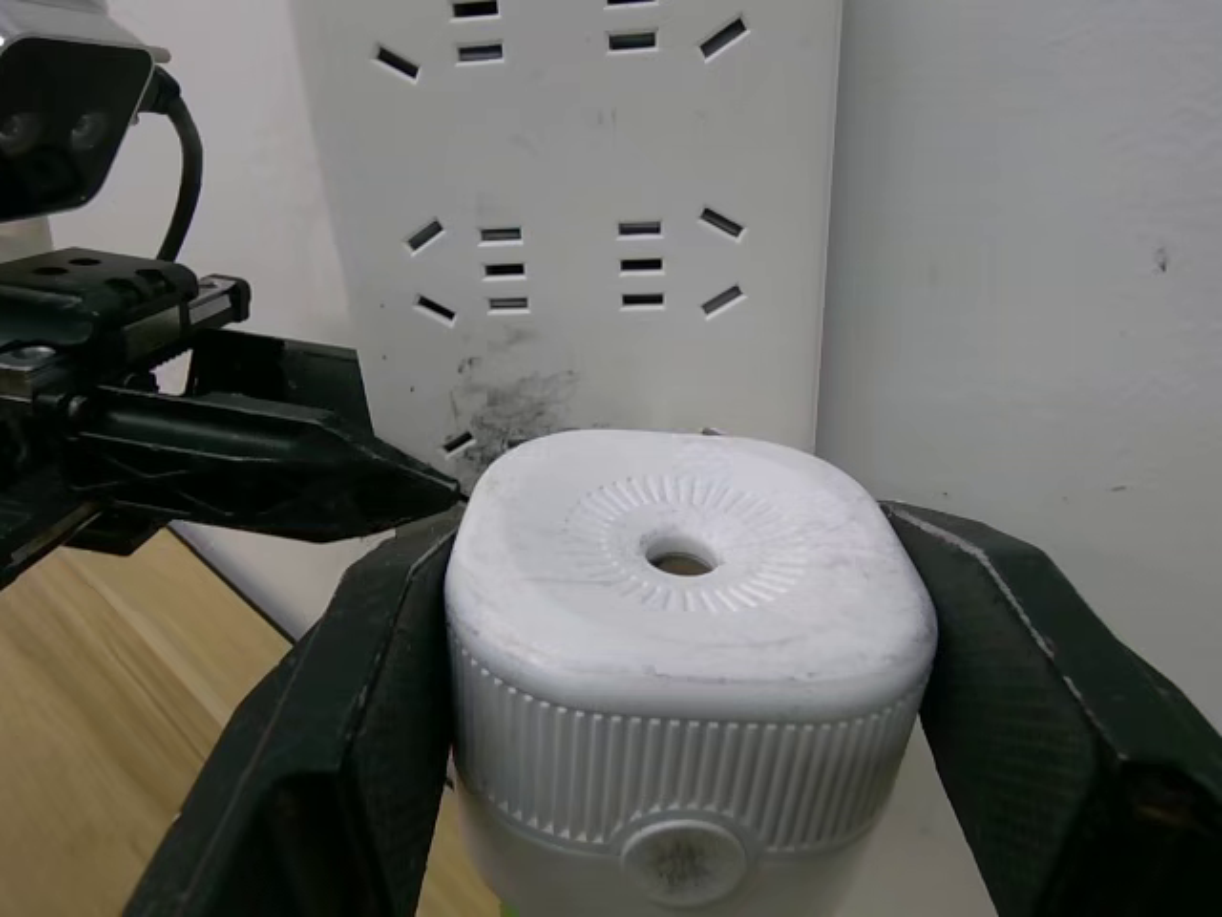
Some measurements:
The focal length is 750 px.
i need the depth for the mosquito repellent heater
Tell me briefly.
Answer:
The mosquito repellent heater is at a depth of 6.9 cm.
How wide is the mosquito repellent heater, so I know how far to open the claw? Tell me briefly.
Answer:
The physical width of the mosquito repellent heater comes out to 5.0 cm.
